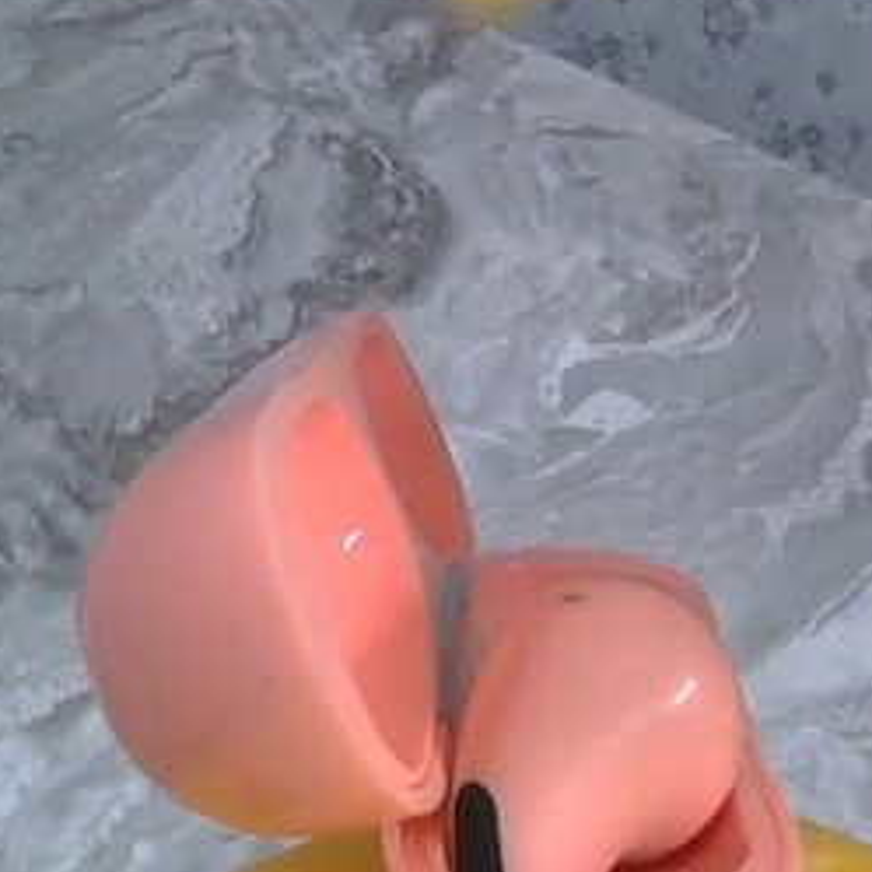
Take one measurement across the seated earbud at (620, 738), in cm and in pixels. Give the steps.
Actual size: about 1.5 cm
Edge pixels: (457, 738), (744, 738)
Size in pixels = 744 - 457 = 287 px
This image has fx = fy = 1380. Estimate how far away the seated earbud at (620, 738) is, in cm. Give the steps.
Distance = focal length * actual size / size in pixels = 1380 * 1.5 / 287 = 7.2 cm
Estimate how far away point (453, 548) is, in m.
0.097
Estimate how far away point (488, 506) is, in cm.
43.1
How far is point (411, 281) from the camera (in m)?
0.504
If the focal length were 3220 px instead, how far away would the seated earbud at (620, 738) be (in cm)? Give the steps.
Distance = focal length * actual size / size in pixels = 3220 * 1.5 / 287 = 16.8 cm
